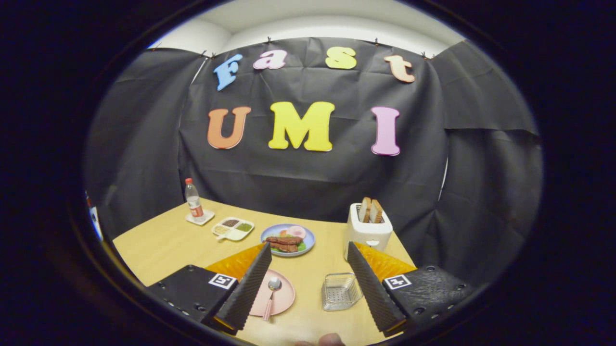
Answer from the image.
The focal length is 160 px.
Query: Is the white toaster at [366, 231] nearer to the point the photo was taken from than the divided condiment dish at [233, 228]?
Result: Yes
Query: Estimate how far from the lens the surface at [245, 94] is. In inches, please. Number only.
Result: 29.5
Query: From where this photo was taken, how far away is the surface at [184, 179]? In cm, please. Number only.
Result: 83.8
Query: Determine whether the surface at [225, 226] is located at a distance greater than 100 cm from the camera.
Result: No
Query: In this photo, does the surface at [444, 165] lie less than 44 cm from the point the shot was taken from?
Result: No
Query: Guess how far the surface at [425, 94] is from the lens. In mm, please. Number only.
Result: 611
